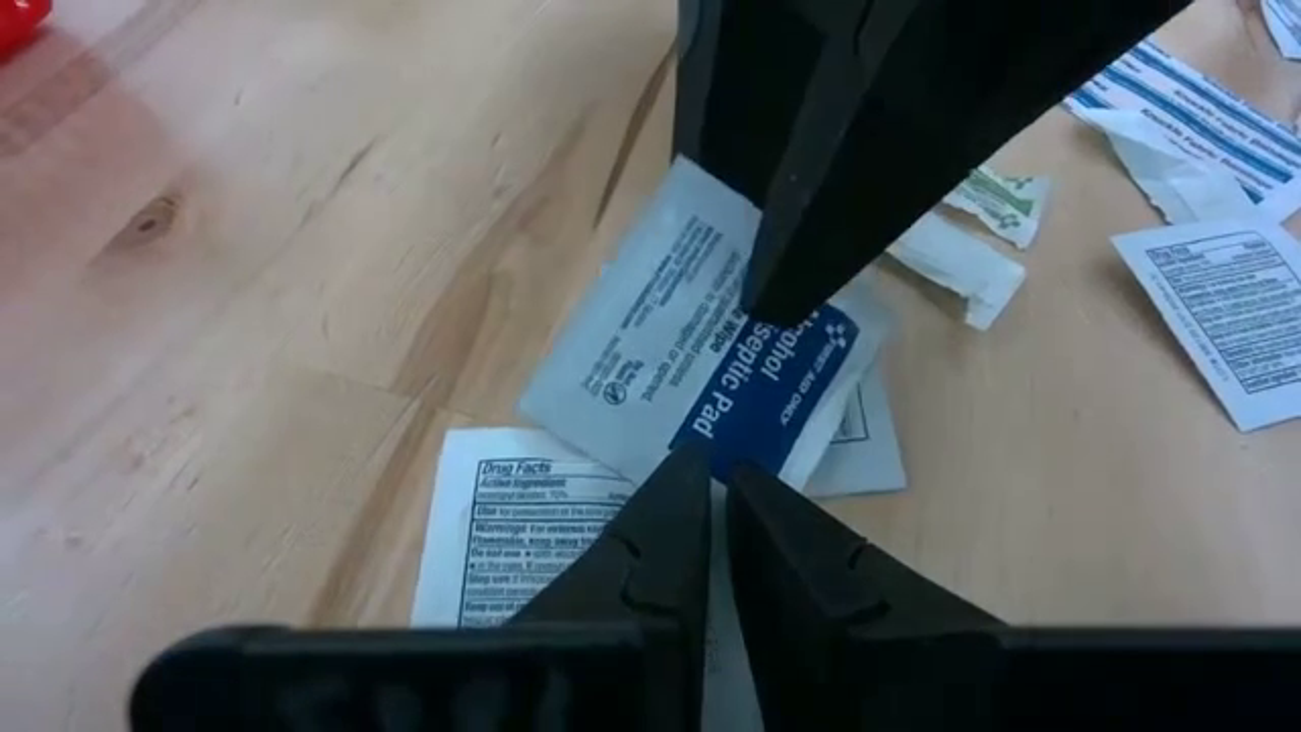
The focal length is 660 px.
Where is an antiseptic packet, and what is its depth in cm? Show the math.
Pixel: (757, 387)
Edges: (597, 282), (832, 434)
Size in pixels = sqrt((832 - 597)**2 + (434 - 282)**2) = 280 px
True size ~ 4.8 cm
Distance from the camera = focal length * true size / size in pixels = 660 * 4.8 / 280 = 11.3 cm
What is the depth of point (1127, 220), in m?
0.160
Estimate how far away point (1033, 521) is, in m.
0.115
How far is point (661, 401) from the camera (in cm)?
10.9
